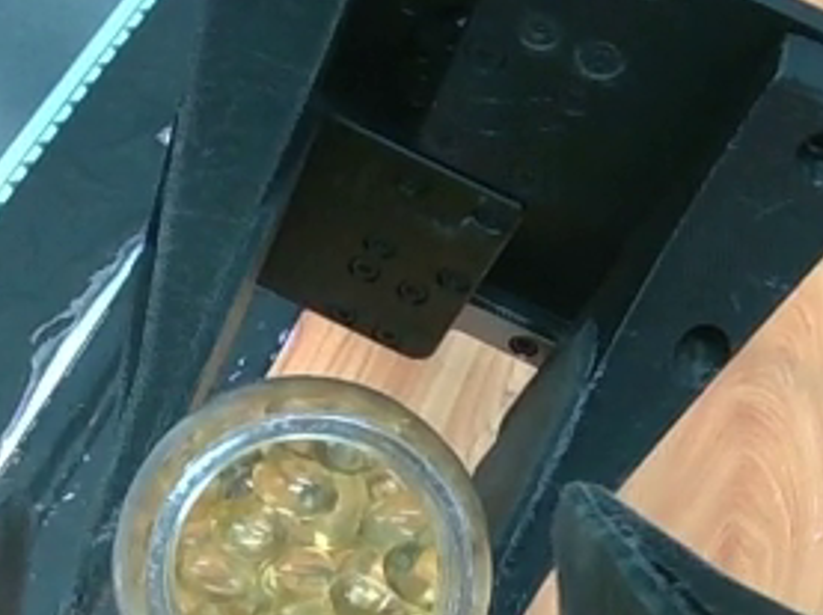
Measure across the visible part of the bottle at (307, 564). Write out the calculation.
Physical span ≈ 4.7 cm
Endpoints: (114, 564), (488, 564)
Span in pixels = 488 - 114 = 374 px
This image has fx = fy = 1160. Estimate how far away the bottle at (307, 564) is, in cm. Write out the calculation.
Depth = focal length * physical span / span in pixels = 1160 * 4.7 / 374 = 14.6 cm
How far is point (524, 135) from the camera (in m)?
0.180
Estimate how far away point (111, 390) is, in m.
0.402
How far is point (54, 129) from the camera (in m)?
0.445
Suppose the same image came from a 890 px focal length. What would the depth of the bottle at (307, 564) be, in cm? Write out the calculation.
Depth = focal length * physical span / span in pixels = 890 * 4.7 / 374 = 11.2 cm
